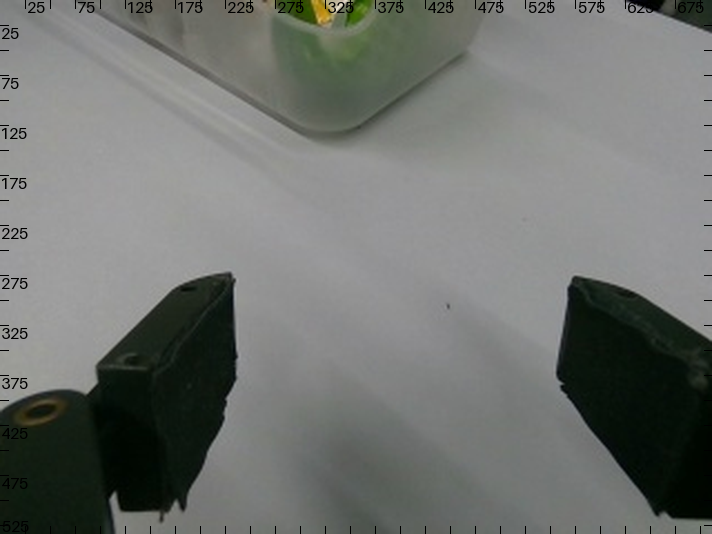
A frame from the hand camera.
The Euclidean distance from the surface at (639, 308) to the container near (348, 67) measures 13cm.
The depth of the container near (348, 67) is 17cm.
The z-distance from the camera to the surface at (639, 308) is 8cm.
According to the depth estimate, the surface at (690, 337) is 7cm from the camera.
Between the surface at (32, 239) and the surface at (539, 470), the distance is 17cm.
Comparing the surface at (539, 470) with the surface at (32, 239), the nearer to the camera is the surface at (539, 470).
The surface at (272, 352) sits 14cm from the camera.
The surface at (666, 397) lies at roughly 7cm from the camera.
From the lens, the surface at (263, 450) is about 13cm away.
